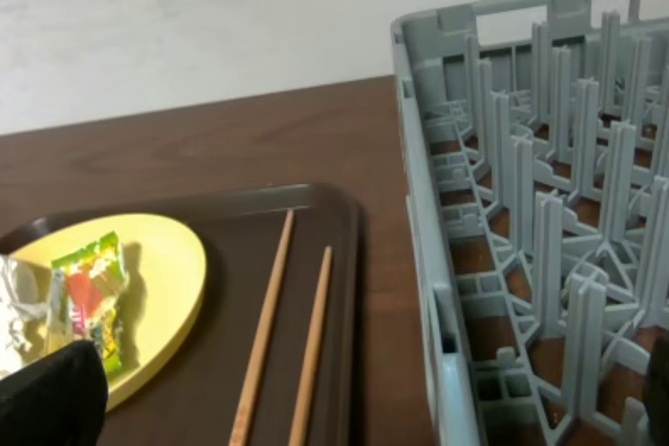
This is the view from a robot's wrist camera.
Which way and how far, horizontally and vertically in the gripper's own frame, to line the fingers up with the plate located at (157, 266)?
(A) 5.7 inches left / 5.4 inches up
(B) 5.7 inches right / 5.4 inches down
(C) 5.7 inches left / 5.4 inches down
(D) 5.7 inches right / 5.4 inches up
C
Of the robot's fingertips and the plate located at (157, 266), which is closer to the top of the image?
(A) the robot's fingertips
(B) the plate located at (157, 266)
B
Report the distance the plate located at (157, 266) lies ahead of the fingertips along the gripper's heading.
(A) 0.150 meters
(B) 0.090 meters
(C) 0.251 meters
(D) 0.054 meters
C
